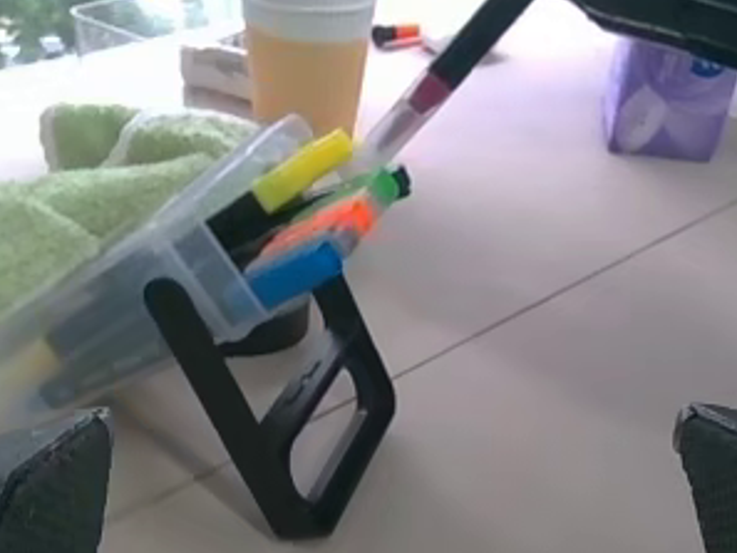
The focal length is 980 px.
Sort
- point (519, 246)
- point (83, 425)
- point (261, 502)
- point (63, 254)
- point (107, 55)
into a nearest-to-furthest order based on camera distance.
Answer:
point (83, 425)
point (261, 502)
point (63, 254)
point (519, 246)
point (107, 55)

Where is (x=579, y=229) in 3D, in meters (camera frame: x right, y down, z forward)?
(0.101, -0.022, 0.483)

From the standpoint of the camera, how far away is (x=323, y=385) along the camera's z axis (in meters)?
0.302

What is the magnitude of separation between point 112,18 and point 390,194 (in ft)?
1.261

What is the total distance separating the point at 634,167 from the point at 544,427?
0.857 feet

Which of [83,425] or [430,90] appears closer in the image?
[83,425]

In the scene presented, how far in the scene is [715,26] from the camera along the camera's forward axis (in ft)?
0.759

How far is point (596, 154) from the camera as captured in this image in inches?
22.23

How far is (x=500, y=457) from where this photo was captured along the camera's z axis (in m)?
0.316

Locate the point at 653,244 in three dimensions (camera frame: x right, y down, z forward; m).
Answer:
(0.134, -0.014, 0.473)

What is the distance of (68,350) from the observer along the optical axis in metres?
0.291

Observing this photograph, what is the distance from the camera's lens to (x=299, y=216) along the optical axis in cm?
28.1

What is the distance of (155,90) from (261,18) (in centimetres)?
9.3

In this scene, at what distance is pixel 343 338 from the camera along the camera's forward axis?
32.4cm

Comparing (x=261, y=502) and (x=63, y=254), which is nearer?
(x=261, y=502)

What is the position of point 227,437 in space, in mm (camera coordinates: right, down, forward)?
(-39, 45, 267)

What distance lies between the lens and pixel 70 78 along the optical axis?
1.863 feet

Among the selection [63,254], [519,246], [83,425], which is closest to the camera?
[83,425]

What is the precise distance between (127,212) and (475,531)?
7.21 inches

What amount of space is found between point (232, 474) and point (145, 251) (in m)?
0.076

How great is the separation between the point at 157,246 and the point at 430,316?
16.4 centimetres

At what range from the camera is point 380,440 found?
31.5 centimetres

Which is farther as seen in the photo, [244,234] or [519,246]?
[519,246]
